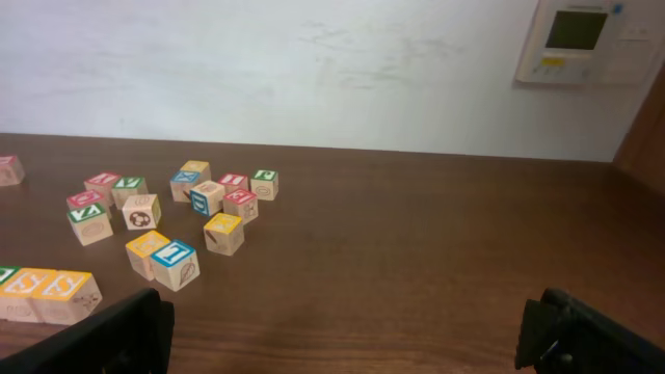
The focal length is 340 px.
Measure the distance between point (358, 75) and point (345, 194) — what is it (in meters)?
0.21

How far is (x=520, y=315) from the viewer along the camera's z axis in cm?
31.1

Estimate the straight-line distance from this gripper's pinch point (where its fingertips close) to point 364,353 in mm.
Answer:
202

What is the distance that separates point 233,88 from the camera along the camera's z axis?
0.57m

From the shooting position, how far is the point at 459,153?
2.091 feet

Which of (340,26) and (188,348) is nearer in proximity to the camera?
(188,348)

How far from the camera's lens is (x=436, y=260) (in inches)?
14.63

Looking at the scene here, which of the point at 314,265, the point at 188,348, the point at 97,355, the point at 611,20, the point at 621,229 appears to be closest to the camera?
the point at 97,355

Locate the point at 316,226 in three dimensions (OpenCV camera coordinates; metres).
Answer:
(-0.016, 0.050, 0.413)

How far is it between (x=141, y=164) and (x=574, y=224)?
637 mm

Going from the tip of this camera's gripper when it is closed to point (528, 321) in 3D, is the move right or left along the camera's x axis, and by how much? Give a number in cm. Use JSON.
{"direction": "right", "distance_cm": 5.4}

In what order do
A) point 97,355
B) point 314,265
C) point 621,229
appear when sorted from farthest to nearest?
point 621,229, point 314,265, point 97,355

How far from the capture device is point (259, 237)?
389mm

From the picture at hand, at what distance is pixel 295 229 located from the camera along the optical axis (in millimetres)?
406

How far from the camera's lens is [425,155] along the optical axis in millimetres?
625

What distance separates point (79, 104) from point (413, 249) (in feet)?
1.99

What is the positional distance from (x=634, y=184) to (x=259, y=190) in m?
0.62

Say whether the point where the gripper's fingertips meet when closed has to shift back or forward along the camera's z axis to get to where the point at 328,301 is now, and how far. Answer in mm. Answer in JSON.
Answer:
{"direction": "forward", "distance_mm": 218}

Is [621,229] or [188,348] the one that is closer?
[188,348]

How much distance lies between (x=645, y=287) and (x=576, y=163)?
34.8 cm

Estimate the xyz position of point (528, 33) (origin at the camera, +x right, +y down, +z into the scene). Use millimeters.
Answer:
(317, -243, 532)

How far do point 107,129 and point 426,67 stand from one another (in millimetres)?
574

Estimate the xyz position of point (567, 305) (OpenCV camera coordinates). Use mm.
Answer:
(55, 28, 78)

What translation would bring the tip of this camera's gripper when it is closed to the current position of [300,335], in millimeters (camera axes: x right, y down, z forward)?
(-24, 89, 185)

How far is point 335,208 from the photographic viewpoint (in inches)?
17.75

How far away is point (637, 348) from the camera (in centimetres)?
6.0
